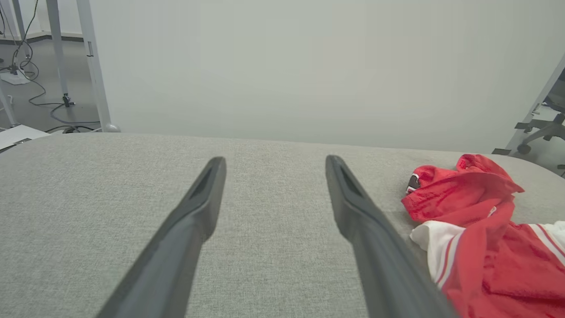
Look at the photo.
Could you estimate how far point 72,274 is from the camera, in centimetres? That's 18.5 centimetres.
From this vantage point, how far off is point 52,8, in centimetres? Close to 92.4 centimetres.
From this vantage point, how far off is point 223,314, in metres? It's 0.186 metres away.
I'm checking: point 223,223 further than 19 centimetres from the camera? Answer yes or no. Yes.
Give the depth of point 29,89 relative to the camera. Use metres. 1.153 metres.
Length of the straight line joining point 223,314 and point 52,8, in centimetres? I'd say 140.7 centimetres.
